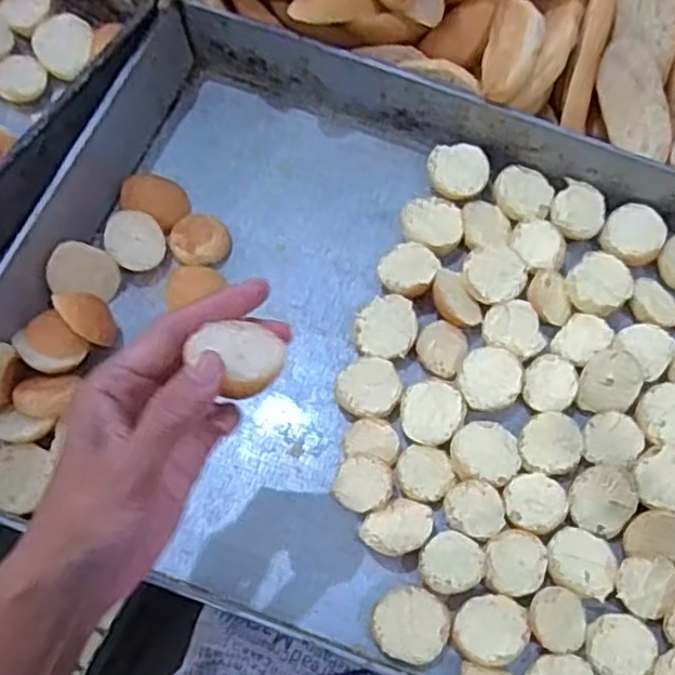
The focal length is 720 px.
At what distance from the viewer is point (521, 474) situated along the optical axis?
1.422 ft

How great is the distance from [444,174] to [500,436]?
0.610 feet

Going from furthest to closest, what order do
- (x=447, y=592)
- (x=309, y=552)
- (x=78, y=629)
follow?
(x=309, y=552) → (x=447, y=592) → (x=78, y=629)

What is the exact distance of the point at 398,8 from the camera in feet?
1.70

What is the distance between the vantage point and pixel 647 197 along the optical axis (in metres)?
0.49

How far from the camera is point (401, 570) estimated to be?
0.42 m

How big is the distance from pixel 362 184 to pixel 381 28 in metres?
0.10

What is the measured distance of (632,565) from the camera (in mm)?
395

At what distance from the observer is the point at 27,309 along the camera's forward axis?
0.49 metres

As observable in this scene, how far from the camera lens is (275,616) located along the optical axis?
0.42 m

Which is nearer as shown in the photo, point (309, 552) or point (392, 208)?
point (309, 552)

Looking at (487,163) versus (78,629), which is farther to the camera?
(487,163)

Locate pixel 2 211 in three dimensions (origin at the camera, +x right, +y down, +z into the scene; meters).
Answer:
(-0.208, -0.071, 0.511)

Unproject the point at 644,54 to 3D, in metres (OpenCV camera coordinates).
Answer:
(0.203, -0.178, 0.496)

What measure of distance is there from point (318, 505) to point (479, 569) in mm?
111

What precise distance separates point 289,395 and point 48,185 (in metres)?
0.19

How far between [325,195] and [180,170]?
10.4cm

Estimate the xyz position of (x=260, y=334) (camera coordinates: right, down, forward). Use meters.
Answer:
(-0.032, 0.002, 0.333)

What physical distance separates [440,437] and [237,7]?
337 millimetres

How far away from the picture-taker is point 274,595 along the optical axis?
0.42 metres

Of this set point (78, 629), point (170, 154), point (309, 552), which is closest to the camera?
point (78, 629)

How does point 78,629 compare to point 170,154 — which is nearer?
point 78,629

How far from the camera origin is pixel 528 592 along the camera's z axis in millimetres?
398
